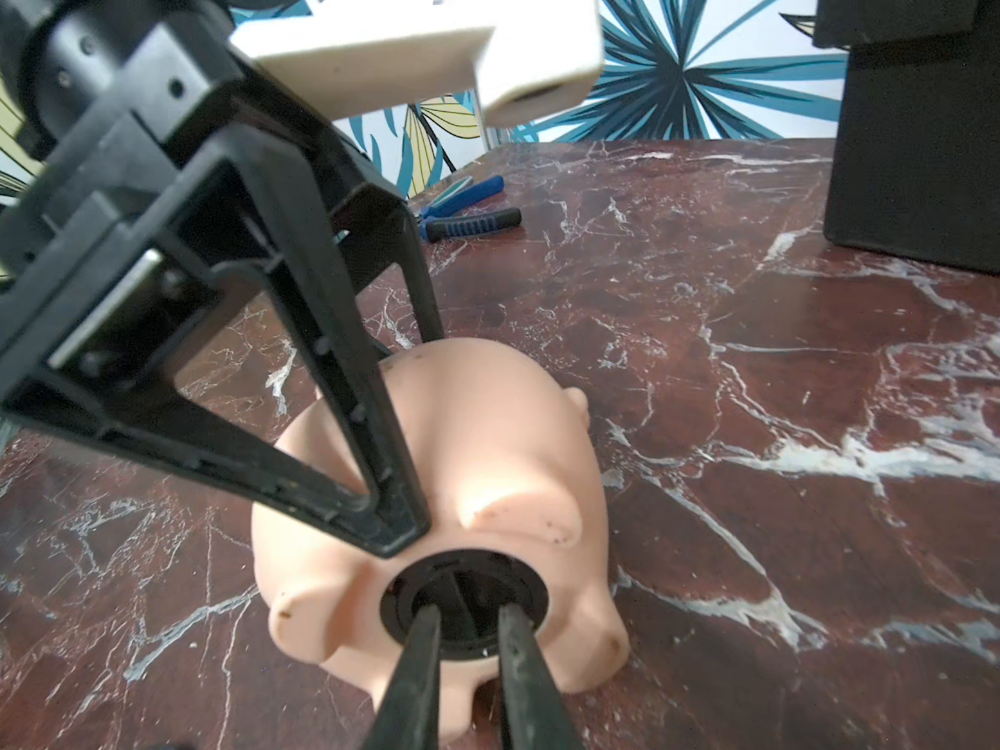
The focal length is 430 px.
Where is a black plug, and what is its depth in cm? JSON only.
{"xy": [465, 595], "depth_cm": 11.2}
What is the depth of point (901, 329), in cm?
20.6
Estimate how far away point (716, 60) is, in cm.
42.8
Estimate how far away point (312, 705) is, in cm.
16.8
